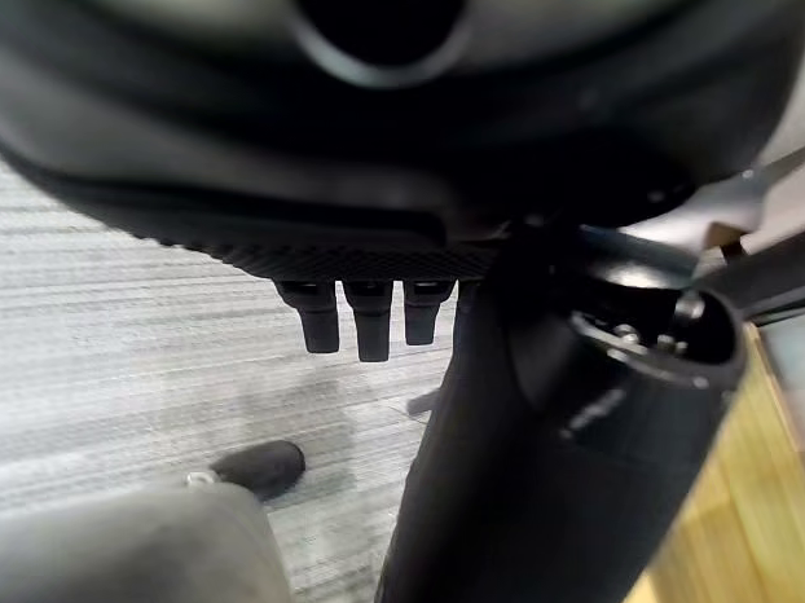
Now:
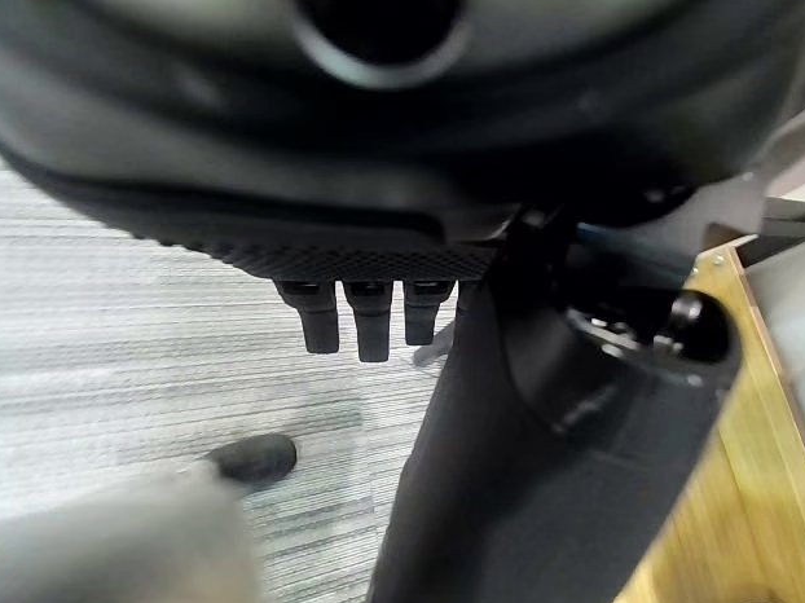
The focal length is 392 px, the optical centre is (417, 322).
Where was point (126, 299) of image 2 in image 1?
[108, 394]
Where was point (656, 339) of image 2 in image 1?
on the gripper
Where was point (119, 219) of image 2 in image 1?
on the gripper
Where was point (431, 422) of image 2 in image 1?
on the gripper
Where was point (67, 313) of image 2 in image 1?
[48, 415]
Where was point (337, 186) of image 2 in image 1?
on the gripper
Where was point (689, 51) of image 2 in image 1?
on the gripper
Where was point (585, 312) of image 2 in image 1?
on the gripper
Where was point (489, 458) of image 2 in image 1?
on the gripper
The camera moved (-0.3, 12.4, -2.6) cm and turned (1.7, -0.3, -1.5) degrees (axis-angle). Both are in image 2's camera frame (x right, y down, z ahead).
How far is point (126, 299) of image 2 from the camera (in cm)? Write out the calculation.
Match in image 1: (108, 394)
Lens distortion: small
With the camera's turn undone = (108, 394) rotated by (-1.7, 0.3, 1.5) degrees = (108, 398)
Parallax in y = 398 - 299 = 99 px
Pixels from centre = 398 - 322 = 76 px
Depth = (focal length * move down - pixels from centre * move ahead) / parallax = (392 * 12.4 - 76 * (-2.6)) / 99 = (4860.8 - (-197.6)) / 99 = 5058.4 / 99 = 51.1 cm
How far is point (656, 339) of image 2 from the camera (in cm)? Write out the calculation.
Match in image 1: it moves with the camera, so can't triangulate
Depth by eye ~ 5.9 cm
